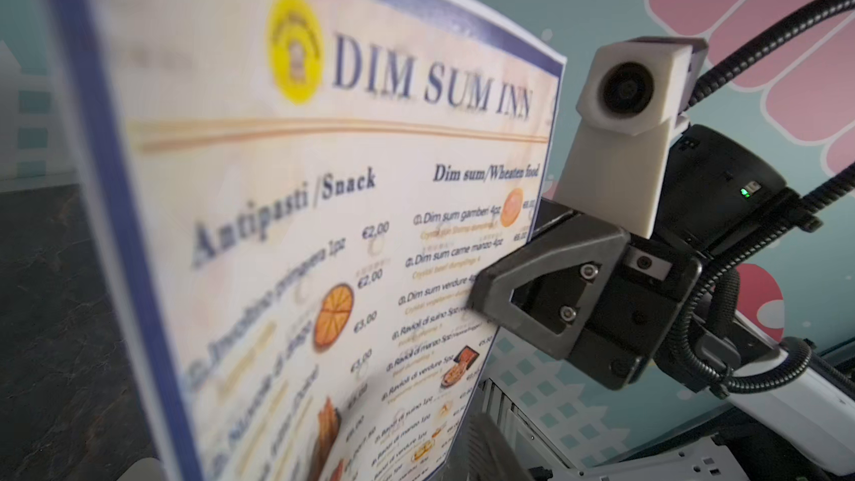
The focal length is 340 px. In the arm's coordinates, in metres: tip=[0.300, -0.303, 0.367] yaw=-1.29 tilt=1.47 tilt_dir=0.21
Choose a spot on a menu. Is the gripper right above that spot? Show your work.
Menu: pixel (310, 113)
Going straight down, the gripper lands at: (349, 474)
Offset right in the image ≈ -0.056 m
Offset up in the image ≈ 0.003 m
Image right, in the arm's axes = (cos(yaw), sin(yaw)) = (cos(-1.29), sin(-1.29)) = (0.277, -0.961)
Image up, in the arm's axes = (-sin(yaw), cos(yaw)) = (0.961, 0.277)
Move = offset right · image right + offset up · image up = -0.056 · (0.277, -0.961) + 0.003 · (0.961, 0.277) = (-0.013, 0.055) m
New position = tip + move = (0.300, -0.303) + (-0.013, 0.055) = (0.287, -0.248) m
Length of the move = √((-0.013)² + 0.055²) = 0.057 m
Lined up (within 0.02 m)? 0.057 ≥ 0.02, so no
